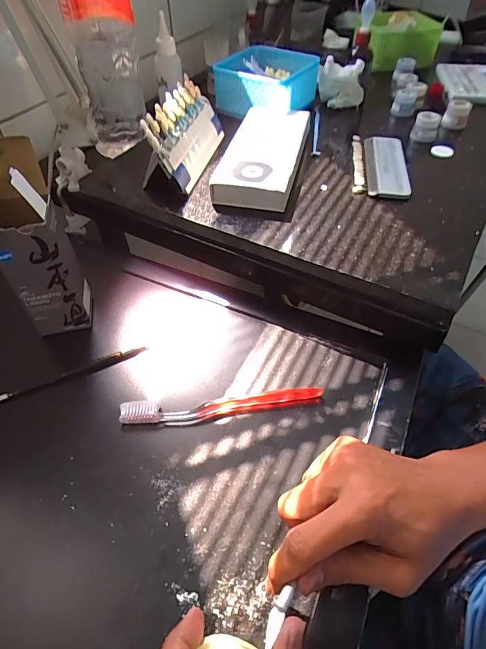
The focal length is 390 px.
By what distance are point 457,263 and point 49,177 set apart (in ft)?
1.657

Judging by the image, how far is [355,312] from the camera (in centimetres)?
41.2

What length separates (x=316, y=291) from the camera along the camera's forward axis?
0.421 metres

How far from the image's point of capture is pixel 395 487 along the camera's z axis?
0.258 meters

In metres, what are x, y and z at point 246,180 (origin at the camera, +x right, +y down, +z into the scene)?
(0.004, -0.165, 0.451)

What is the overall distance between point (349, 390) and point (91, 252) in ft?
1.217

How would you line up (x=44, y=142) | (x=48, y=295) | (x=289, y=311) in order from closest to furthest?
(x=48, y=295), (x=289, y=311), (x=44, y=142)

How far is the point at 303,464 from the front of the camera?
34.1 cm

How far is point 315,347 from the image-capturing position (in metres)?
0.424

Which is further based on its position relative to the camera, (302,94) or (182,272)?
(302,94)

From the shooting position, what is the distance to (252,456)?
347mm

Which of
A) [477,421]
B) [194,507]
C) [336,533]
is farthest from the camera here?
[477,421]

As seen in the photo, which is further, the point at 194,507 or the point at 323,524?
the point at 194,507

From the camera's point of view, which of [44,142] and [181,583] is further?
[44,142]

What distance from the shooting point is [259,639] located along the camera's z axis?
0.266 meters

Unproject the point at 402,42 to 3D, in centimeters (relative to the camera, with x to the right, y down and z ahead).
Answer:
(29.3, -51.7, 72.3)

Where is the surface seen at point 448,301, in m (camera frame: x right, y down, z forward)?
(0.188, -0.021, 0.361)

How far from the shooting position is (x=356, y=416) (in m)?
0.372

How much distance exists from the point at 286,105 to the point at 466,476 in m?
0.514

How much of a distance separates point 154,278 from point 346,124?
42.2 cm

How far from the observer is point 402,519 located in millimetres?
245

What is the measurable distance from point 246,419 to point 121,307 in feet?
0.769

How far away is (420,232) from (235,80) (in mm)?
362
